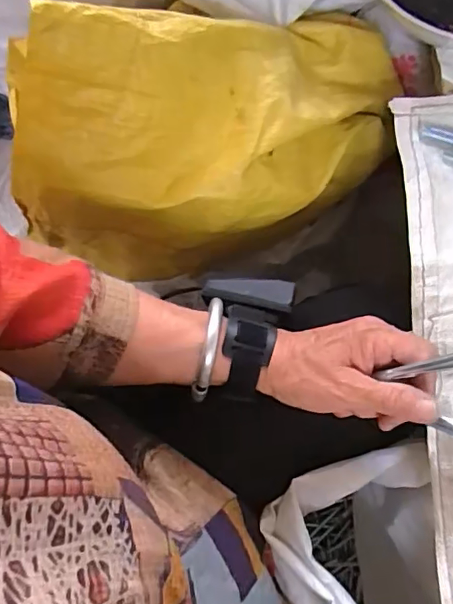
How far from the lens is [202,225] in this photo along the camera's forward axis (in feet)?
1.581

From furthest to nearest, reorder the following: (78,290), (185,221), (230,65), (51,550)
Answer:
(185,221) > (230,65) > (78,290) > (51,550)

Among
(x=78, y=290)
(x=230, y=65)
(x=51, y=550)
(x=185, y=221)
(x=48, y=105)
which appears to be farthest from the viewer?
(x=185, y=221)

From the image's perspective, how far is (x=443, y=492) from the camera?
1.205ft

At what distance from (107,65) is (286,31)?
204mm

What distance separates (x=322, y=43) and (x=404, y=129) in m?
0.145

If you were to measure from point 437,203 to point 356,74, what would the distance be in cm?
20.3

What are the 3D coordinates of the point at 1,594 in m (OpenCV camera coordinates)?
(-0.077, 0.102, 0.197)

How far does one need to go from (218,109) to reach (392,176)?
0.317 m

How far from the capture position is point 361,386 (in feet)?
1.113

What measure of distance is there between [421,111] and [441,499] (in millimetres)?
325

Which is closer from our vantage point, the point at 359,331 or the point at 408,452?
the point at 359,331

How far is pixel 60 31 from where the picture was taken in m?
0.355

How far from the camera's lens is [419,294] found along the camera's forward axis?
1.265 ft

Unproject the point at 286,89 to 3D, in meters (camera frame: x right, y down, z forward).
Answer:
(0.054, -0.186, 0.458)

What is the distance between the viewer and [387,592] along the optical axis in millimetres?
552

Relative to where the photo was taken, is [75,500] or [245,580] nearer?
[75,500]

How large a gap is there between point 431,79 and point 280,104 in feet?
0.703

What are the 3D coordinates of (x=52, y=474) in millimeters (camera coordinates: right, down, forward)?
(-72, 73, 236)

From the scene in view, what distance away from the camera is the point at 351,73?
52.7 centimetres

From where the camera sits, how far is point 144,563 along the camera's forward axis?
0.254 m

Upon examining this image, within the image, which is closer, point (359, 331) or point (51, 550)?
point (51, 550)

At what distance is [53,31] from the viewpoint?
353 mm
